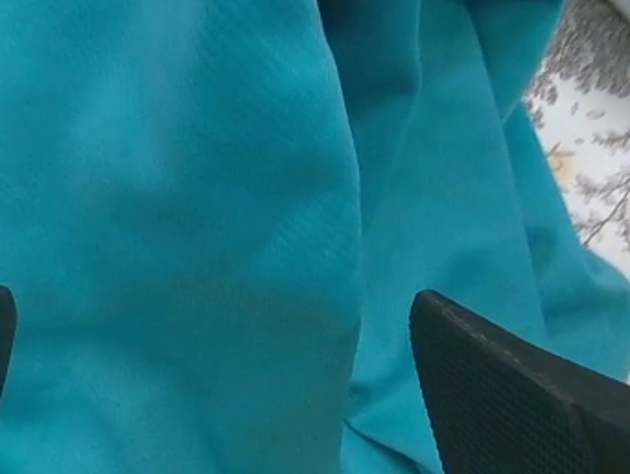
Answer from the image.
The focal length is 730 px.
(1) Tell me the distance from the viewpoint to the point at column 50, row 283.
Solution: Depth: 14.9 centimeters.
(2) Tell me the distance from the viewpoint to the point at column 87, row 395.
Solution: Depth: 16.7 centimeters.
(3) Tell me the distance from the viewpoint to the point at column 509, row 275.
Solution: Depth: 21.7 centimeters.
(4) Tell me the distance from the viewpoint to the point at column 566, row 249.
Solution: Depth: 23.3 centimeters.
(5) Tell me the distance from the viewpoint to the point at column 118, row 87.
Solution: Depth: 12.3 centimeters.
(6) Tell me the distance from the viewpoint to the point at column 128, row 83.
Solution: Depth: 12.2 centimeters.
